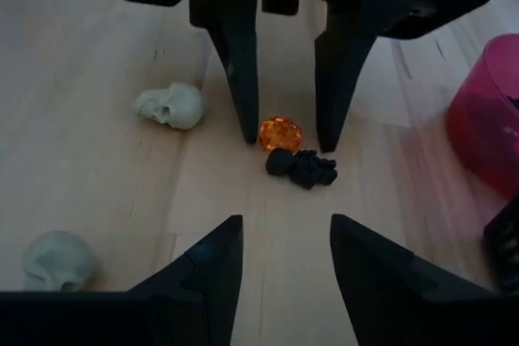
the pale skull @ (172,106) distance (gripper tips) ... 0.08 m
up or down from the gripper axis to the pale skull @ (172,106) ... up
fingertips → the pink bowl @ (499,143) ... 0.14 m
